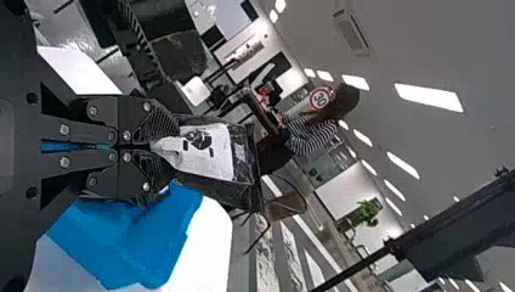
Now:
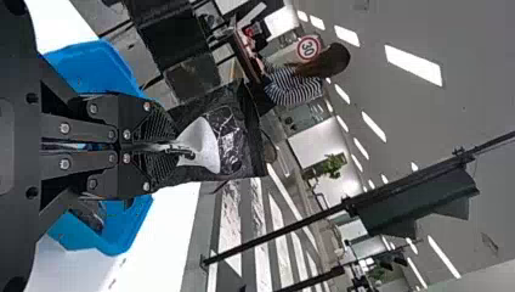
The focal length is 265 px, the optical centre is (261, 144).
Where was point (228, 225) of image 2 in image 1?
[266, 288]
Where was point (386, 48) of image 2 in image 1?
[397, 86]
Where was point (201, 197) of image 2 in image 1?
[233, 259]
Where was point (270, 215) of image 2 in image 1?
[309, 274]
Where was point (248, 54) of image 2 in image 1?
[263, 108]
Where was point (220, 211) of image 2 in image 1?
[255, 273]
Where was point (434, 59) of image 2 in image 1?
[448, 87]
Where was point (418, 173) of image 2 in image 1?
[463, 202]
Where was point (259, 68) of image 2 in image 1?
[275, 120]
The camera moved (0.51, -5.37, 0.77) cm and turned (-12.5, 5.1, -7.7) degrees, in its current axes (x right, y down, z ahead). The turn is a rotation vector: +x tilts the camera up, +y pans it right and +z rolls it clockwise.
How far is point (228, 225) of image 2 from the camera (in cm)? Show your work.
Match in image 1: (266, 288)
Lens distortion: small
With the camera's turn undone = (266, 288) rotated by (12.5, -5.1, 7.7) degrees = (229, 219)
Parallax in y = 219 − 225 = -6 px, too small to triangulate
Depth by eye ≈ 268.0 cm
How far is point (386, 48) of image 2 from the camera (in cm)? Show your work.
Match in image 1: (397, 86)
Lens distortion: small
With the camera's turn undone = (397, 86) rotated by (12.5, -5.1, 7.7) degrees = (387, 44)
Parallax in y = 44 − 48 = -4 px, too small to triangulate
Depth by eye ≈ 380.6 cm
